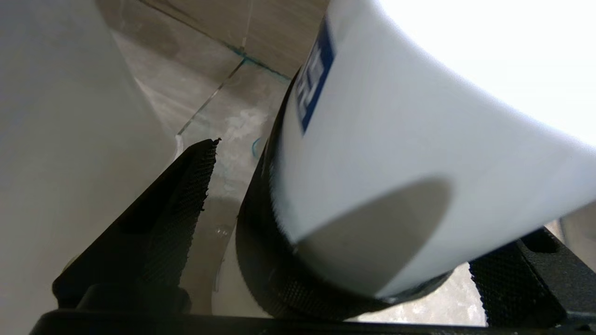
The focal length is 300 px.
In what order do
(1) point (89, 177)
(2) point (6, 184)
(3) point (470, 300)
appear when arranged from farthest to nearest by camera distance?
(3) point (470, 300)
(1) point (89, 177)
(2) point (6, 184)

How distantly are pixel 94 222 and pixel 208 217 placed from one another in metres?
0.086

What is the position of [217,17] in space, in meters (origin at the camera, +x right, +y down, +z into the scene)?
(-0.095, -0.177, 0.352)

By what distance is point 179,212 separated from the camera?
0.085 metres

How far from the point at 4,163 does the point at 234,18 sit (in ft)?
0.947

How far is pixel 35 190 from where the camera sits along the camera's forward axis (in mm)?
136

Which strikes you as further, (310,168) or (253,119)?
(253,119)

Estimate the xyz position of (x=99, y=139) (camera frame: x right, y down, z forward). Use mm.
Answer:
(-112, -15, 167)

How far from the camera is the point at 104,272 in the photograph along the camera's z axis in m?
0.064

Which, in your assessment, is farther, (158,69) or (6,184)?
(158,69)

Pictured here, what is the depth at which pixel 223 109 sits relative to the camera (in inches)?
12.55

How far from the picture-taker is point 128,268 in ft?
0.213

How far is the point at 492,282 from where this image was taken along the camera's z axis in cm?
8.3

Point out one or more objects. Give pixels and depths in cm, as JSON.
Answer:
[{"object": "white round container", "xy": [419, 153], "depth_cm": 4.9}]

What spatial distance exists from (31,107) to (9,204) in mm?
43

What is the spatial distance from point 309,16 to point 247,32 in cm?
8.3

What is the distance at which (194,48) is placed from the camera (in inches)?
13.84

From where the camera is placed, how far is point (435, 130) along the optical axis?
4.5 centimetres
